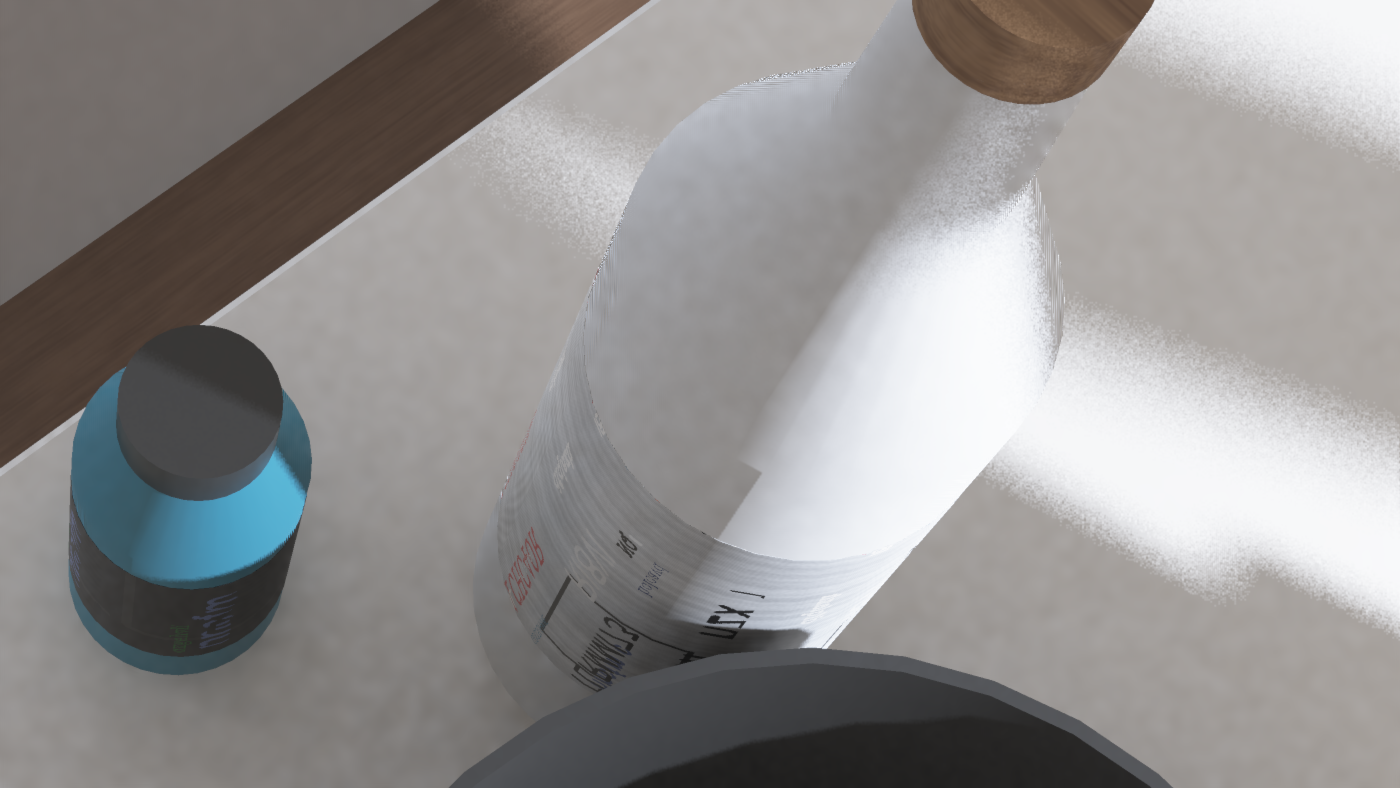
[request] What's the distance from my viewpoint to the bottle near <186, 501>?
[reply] Approx. 22 in
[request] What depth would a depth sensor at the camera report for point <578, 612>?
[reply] Approx. 23 in
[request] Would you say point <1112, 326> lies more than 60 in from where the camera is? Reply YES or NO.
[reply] NO
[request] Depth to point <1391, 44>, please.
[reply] Approx. 30 in
